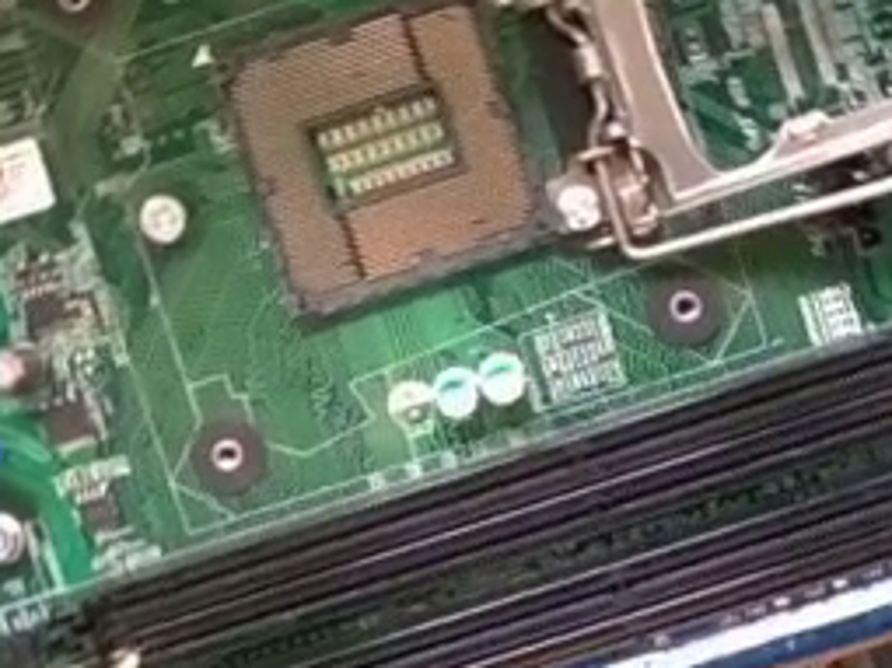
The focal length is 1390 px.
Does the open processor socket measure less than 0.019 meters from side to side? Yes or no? no
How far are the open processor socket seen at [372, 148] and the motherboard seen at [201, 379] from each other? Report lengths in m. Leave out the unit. 0.045
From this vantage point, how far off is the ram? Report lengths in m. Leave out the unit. 0.195
